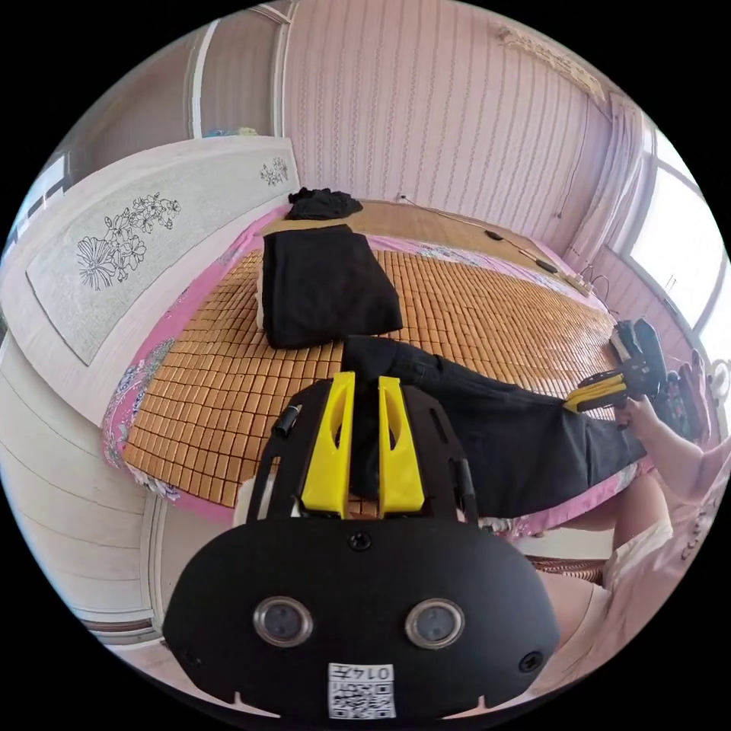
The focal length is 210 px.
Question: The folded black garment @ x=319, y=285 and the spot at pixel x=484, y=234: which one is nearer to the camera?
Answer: The folded black garment @ x=319, y=285.

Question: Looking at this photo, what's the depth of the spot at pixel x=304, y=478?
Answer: 6.6 cm.

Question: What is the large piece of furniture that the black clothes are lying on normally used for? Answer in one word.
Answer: Sleeping

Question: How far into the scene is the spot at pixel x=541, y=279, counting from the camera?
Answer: 76.4 cm.

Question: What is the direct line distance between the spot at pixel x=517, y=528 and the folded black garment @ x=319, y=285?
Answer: 53.5 cm.

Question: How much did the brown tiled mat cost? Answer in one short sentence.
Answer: I can't tell the mat's price from the photo.

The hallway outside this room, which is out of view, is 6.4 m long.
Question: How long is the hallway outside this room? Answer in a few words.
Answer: 6.4 m long

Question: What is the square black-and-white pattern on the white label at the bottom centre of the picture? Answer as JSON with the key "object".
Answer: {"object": "QR code"}

